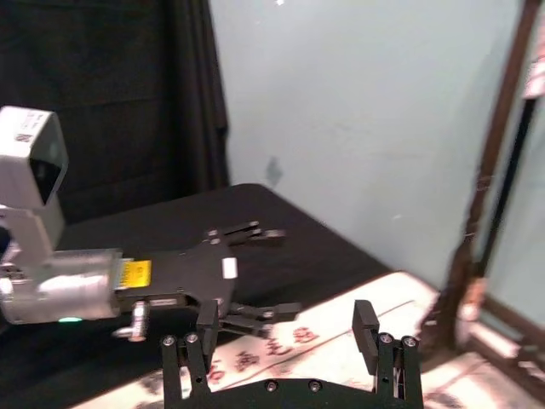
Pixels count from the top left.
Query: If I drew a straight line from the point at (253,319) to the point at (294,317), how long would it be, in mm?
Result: ~33 mm.
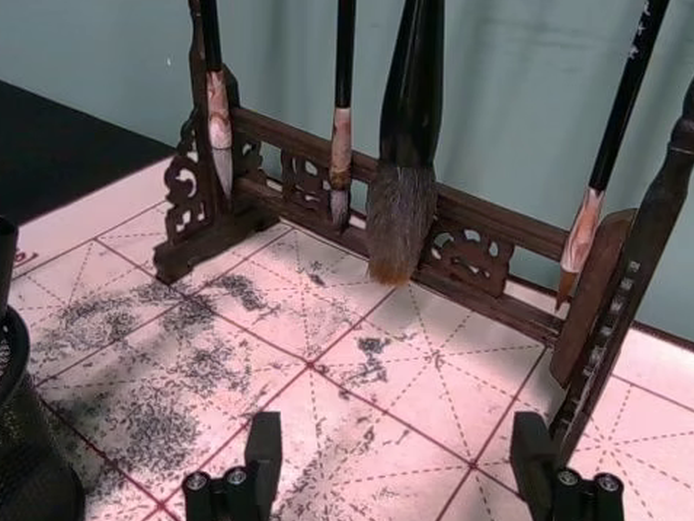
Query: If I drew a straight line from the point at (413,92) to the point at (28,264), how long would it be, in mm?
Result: ~291 mm.
